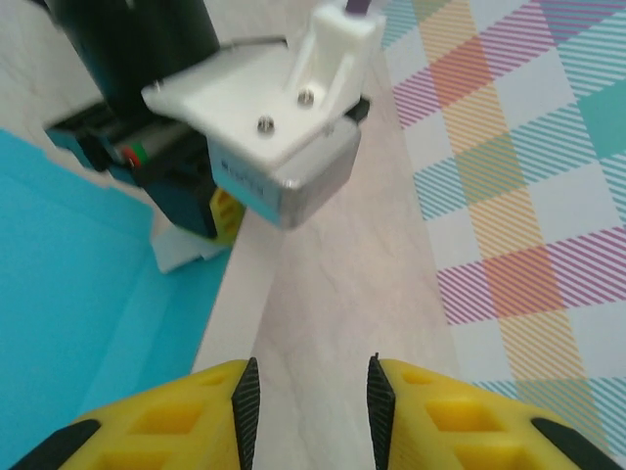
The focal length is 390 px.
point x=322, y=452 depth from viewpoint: 368mm
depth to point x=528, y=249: 537mm
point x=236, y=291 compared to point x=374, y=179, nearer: point x=236, y=291
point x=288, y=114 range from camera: 124mm
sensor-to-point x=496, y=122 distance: 580mm
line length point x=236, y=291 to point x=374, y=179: 440mm
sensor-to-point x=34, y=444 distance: 223mm
